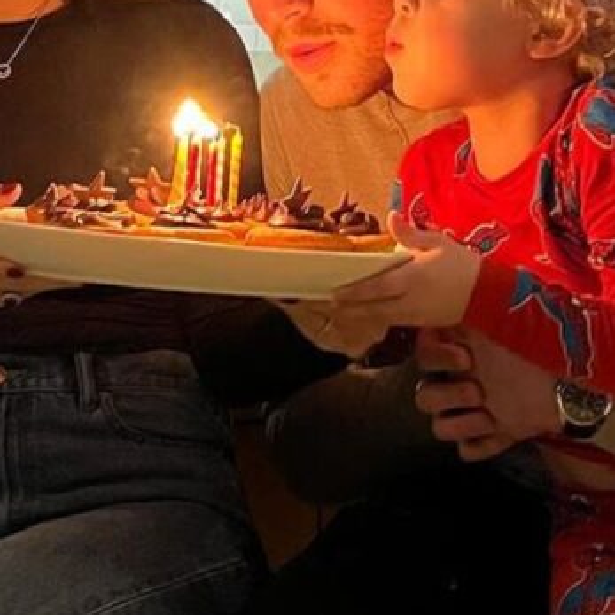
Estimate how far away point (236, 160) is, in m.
1.31
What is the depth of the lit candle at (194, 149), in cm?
125.0
